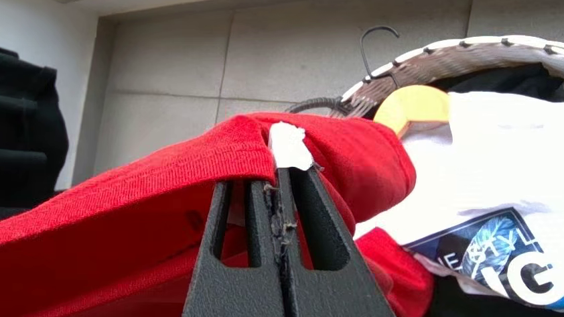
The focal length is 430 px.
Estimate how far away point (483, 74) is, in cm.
50.9
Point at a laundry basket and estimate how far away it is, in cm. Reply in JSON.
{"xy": [449, 58], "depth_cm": 51.0}
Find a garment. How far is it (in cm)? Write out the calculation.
Location: (521, 212)
Opposite edges: (506, 94), (506, 296)
Span in pixels = 296 - 94 = 202 px
Real span ≈ 20.0 cm
Distance from the camera = focal length × real span / span in pixels = 430 × 20.0 / 202 = 42.6 cm
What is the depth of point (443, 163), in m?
0.473
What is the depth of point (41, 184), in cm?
68.6
